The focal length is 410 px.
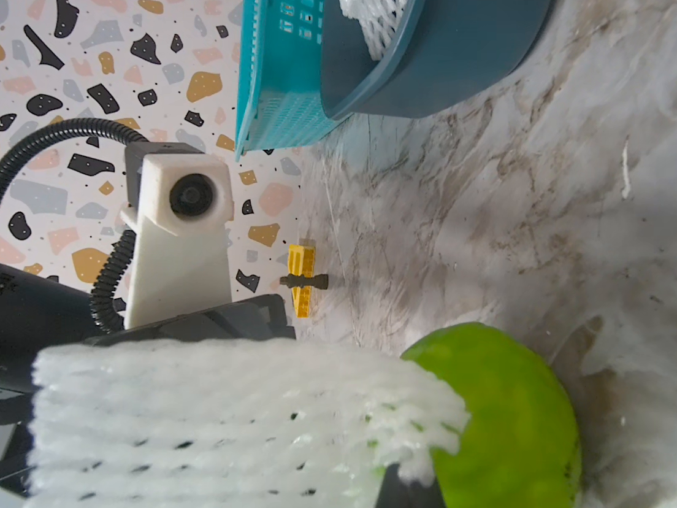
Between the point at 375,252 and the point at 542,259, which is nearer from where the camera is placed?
the point at 542,259

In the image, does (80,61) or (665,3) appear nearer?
(665,3)

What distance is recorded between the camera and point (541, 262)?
159mm

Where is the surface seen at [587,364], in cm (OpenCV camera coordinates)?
(8.9, 3.7, 13.4)

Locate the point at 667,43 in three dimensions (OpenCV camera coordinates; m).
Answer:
(0.101, -0.060, 0.110)

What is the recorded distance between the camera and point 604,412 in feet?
0.415

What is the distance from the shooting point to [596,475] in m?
0.129

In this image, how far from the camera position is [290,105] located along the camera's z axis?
1.153ft

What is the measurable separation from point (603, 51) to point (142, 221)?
0.190 metres

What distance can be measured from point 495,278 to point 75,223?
28.40 inches

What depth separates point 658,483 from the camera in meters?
0.108

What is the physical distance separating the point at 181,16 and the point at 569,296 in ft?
2.521

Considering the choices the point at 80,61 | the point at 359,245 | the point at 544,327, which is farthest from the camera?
the point at 80,61

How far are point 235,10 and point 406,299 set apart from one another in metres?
0.651

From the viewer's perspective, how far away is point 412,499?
78mm

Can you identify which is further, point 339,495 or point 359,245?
point 359,245

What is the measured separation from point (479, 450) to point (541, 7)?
0.507ft

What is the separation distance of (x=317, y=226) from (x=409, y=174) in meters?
0.290

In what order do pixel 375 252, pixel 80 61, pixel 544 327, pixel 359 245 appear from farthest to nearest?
pixel 80 61 → pixel 359 245 → pixel 375 252 → pixel 544 327

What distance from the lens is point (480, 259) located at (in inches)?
7.90

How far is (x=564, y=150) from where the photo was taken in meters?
0.148

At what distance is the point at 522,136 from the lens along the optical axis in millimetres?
173

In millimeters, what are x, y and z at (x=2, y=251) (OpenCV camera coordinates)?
(-487, -4, 713)
